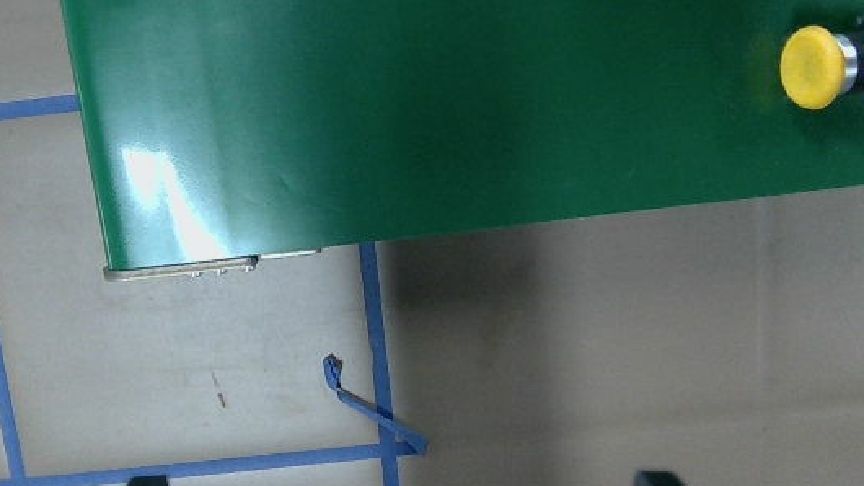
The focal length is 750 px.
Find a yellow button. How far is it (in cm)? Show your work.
Pixel: (811, 59)
Endpoints: (813, 26), (813, 108)
Apparent size = 108 - 26 = 82 px
Actual size ≈ 3.8 cm
Depth = focal length × actual size / apparent size = 750 × 3.8 / 82 = 34.8 cm
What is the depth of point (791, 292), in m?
0.463
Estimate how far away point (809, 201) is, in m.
0.453
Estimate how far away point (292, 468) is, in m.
0.486
